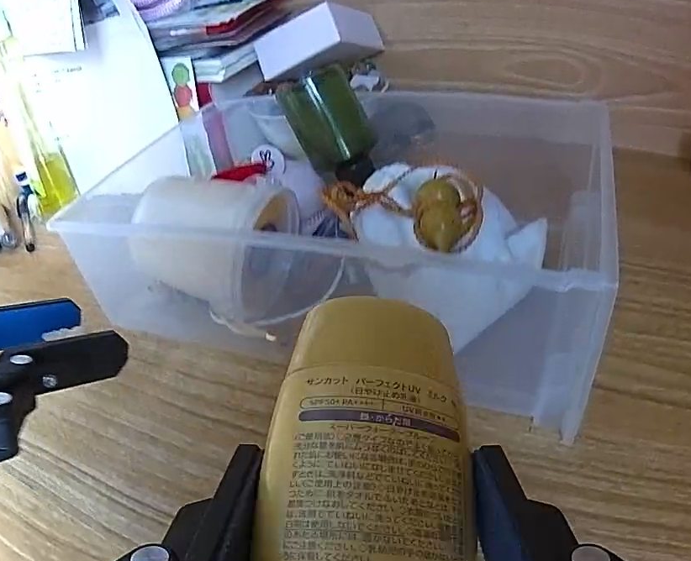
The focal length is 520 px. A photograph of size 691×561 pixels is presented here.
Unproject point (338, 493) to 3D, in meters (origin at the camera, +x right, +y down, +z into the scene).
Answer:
(-0.002, 0.039, 0.089)

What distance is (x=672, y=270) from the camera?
0.243 metres

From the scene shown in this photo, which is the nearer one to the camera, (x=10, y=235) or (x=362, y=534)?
(x=362, y=534)

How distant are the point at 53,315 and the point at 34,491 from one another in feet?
0.272

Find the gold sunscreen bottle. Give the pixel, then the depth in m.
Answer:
[366, 505], 0.087 m

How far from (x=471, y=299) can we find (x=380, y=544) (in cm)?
9.1

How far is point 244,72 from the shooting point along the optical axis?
0.369m

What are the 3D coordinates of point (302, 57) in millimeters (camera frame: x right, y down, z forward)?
(-32, -161, 349)

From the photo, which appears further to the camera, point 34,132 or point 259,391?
point 34,132

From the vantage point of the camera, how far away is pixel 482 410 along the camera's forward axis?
0.636 ft

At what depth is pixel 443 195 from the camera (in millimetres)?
208

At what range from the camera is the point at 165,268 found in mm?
215

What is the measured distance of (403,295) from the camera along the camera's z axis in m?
0.168

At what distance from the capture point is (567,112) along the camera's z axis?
0.247 m

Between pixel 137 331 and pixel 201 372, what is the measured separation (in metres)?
0.058

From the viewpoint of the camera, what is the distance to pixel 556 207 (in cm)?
28.6

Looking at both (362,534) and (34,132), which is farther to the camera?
(34,132)

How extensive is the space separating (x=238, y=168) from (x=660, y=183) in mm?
284
